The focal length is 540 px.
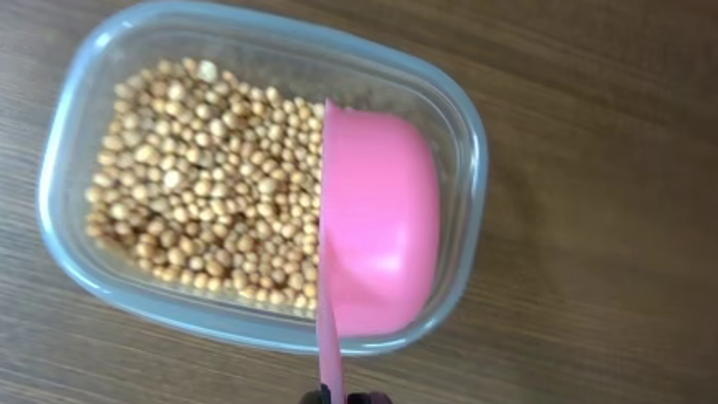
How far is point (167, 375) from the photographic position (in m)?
0.25

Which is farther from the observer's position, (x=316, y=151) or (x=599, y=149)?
(x=599, y=149)

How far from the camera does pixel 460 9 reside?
0.30m

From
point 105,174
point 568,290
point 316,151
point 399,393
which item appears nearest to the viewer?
point 105,174

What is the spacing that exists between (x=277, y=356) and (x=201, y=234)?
7.5cm

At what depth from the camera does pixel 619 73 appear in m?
0.31

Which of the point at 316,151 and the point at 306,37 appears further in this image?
the point at 316,151

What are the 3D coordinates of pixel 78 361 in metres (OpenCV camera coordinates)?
(-0.130, 0.074, 0.242)

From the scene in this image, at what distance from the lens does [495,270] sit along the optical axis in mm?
281

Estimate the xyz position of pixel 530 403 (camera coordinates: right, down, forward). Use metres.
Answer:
(0.088, 0.104, 0.274)

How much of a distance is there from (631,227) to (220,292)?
0.22m

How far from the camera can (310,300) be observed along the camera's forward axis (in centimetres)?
22.2

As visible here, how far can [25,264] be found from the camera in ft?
0.80

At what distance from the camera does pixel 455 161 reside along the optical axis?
220 mm

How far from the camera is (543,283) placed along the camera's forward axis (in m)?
0.28

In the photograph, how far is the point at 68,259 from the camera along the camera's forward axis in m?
0.18

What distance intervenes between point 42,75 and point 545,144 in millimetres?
260

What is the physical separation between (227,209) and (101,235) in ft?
0.17

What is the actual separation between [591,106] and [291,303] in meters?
0.20

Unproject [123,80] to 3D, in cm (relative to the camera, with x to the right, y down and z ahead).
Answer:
(-9.1, -4.7, 20.6)

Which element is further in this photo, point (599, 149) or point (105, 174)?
point (599, 149)

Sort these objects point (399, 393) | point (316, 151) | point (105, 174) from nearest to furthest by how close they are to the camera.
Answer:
point (105, 174) < point (316, 151) < point (399, 393)

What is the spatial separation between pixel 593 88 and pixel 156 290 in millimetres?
254
